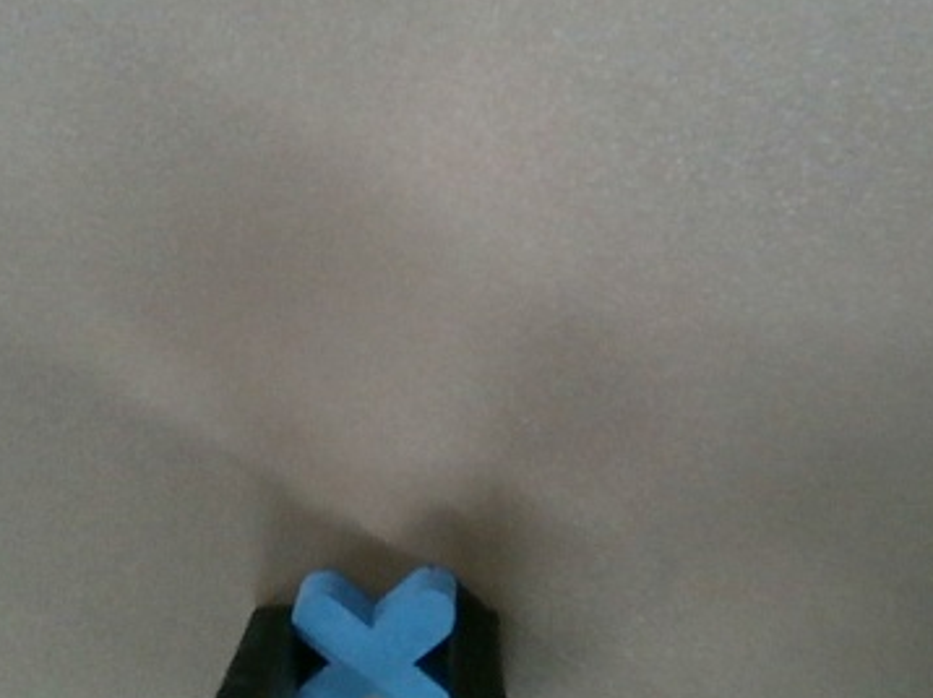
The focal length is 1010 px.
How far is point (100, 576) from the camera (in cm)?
15.2
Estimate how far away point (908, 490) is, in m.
0.149
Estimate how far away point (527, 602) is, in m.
0.153
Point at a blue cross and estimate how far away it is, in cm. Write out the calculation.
Pixel: (373, 647)
Edge pixels: (305, 644), (435, 650)
Size in pixels = √((435 - 305)² + (650 - 644)²) = 130 px
Actual size ≈ 1.9 cm
Depth = focal length · actual size / size in pixels = 1010 · 1.9 / 130 = 14.8 cm
